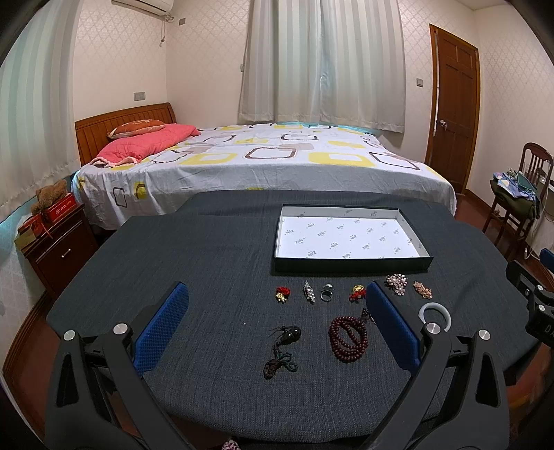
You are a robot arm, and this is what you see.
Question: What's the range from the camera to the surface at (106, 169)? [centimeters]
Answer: 87.4 centimeters

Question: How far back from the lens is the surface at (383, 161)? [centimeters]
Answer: 78.4 centimeters

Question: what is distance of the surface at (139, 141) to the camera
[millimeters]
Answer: 1073 millimeters

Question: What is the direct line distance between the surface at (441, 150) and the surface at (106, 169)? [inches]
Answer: 117.5 inches

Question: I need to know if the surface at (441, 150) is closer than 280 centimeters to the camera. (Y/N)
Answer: Y

